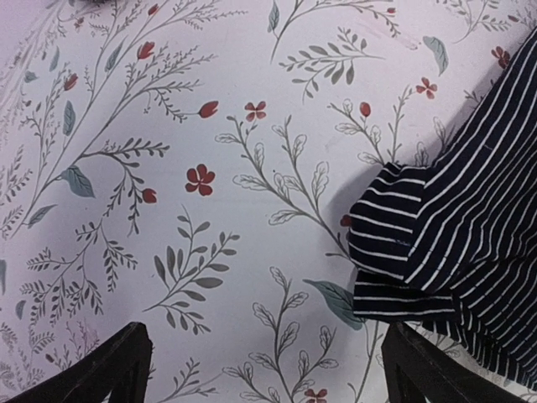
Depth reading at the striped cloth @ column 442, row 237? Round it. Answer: About 10 cm.
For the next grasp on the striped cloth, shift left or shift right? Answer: Right.
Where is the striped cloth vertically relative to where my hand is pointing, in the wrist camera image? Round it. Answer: 3 cm up.
